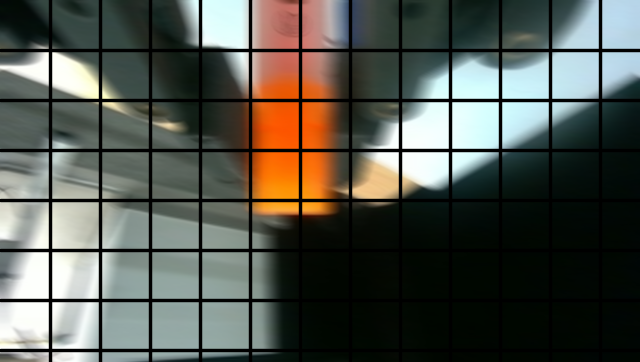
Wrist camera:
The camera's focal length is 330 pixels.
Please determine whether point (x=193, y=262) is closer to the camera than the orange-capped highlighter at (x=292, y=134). no
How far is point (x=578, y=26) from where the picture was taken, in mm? 292
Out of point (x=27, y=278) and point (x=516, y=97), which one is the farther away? point (x=27, y=278)
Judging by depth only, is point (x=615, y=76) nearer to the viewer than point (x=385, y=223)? yes
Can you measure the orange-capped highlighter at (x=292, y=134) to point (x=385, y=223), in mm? 1389
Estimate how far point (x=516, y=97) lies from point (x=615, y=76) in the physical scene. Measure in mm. 104
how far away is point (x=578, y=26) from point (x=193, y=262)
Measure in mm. 1573
